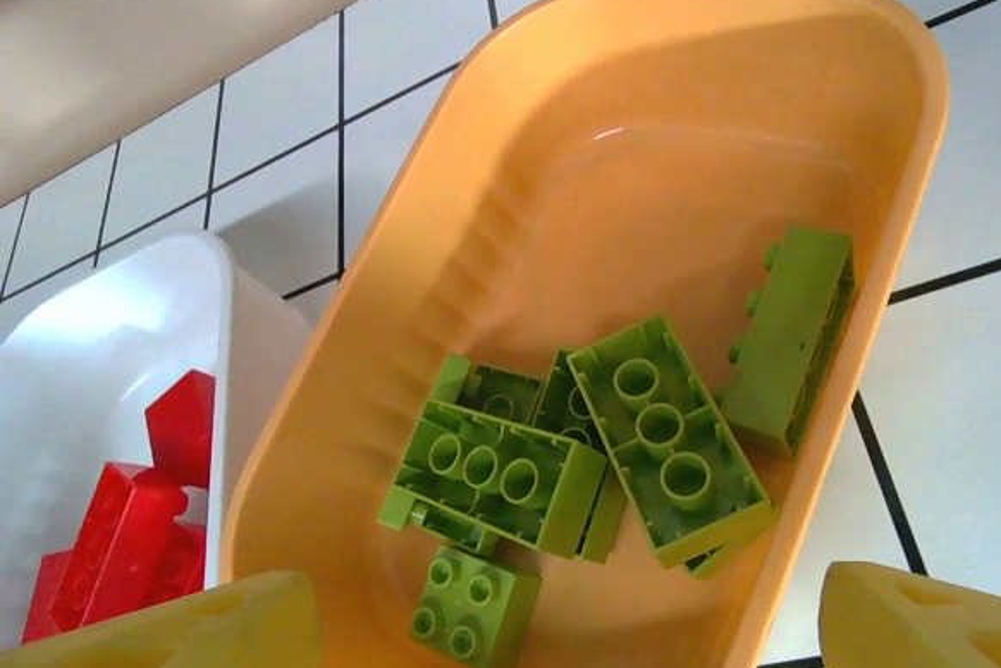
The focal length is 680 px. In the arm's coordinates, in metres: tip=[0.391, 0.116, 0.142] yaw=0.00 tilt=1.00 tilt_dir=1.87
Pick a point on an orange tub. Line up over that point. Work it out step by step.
Orange tub: at (688, 4)
Going straight down, the gripper lands at: (745, 649)
Error right in the picture ≈ 0.021 m (measured in the arm's xy plane; from this camera angle, the point appears left of the landing spot)
Error up in the picture ≈ 0.187 m
Picture right, in the arm's axes = (cos(yaw), sin(yaw)) = (cos(0.00), sin(0.00)) = (1.000, 0.000)
Picture up, in the arm's axes = (-sin(yaw), cos(yaw)) = (0.000, 1.000)
Move = error right × picture right + error up × picture up = 0.021 × (1.000, 0.000) + 0.187 × (0.000, 1.000) = (0.021, 0.187) m
Goal = tip + move = (0.391, 0.116) + (0.021, 0.187) = (0.412, 0.303) m
Distance to move = √(0.021² + 0.187²) = 0.188 m
Lined up before the move (within 0.02 m)? 0.188 ≥ 0.02, so no
